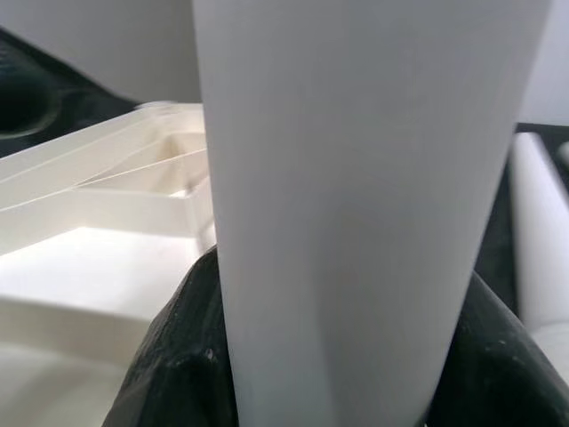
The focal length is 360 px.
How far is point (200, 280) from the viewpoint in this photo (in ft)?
0.221

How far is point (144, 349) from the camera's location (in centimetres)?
6.0

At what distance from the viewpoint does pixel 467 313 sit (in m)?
0.060

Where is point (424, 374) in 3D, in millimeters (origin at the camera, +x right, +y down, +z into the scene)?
(23, 27, 58)

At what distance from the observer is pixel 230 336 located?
6.0cm

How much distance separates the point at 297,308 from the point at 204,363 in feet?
0.056

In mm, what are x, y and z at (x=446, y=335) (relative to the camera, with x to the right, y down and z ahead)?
(26, 20, 58)

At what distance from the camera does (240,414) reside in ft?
0.211

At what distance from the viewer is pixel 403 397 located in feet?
0.190

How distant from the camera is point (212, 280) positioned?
0.220 ft

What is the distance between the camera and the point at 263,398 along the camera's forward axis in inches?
2.39

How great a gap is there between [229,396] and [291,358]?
14 millimetres

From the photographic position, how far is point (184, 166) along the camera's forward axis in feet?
1.153

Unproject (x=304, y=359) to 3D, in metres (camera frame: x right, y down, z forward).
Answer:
(0.003, 0.023, 0.056)
